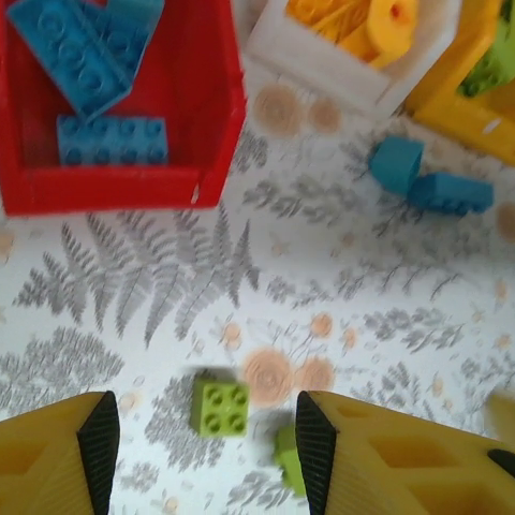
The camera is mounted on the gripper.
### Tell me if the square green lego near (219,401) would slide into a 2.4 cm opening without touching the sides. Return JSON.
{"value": false}

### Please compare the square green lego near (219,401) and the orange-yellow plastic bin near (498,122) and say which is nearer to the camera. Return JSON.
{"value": "square green lego"}

